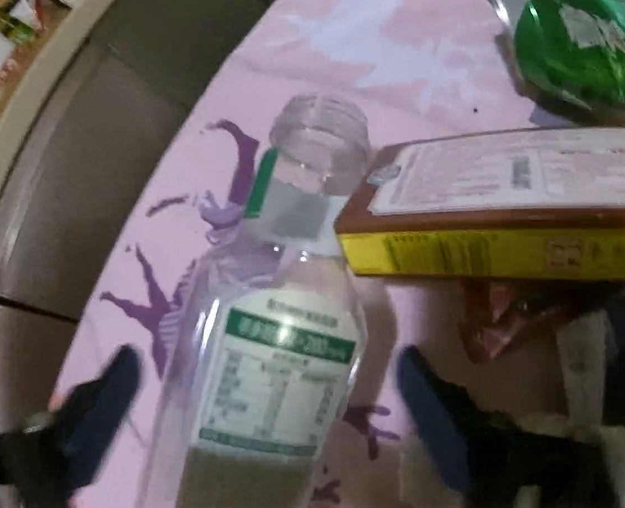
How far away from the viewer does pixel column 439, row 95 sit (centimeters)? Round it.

Roughly 16 centimeters.

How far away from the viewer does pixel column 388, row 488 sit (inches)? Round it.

5 inches from the camera.

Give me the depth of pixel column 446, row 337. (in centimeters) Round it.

13 centimeters from the camera.

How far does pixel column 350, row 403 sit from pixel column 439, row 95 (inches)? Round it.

Roughly 6 inches.

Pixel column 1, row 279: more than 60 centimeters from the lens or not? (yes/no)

No

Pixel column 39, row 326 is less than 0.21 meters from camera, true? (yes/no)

No

